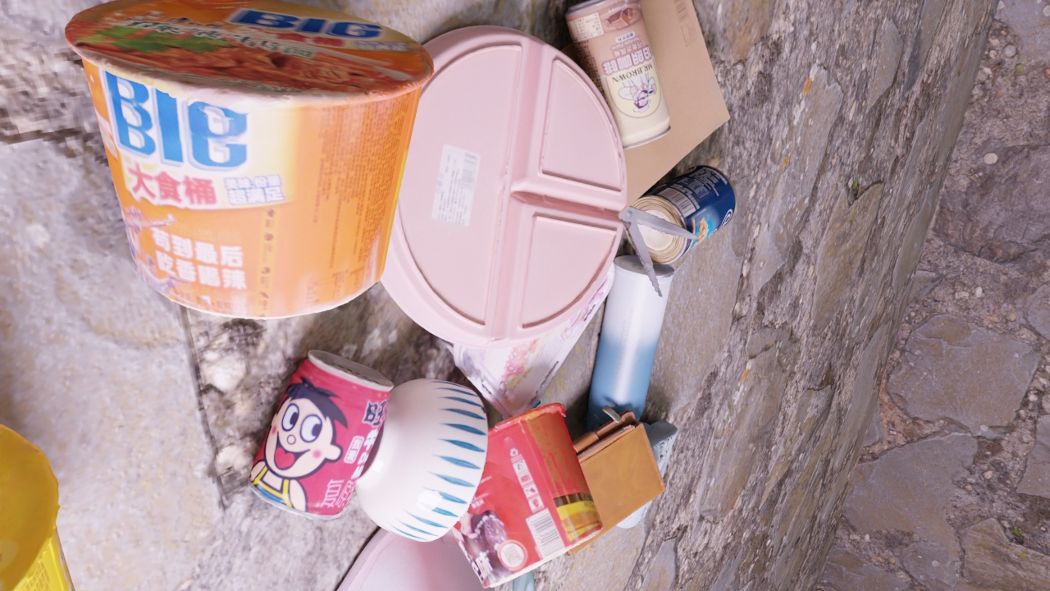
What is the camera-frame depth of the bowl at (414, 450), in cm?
54.0
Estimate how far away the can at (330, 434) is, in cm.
49.4
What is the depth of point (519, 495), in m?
0.566
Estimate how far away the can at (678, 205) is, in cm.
79.5
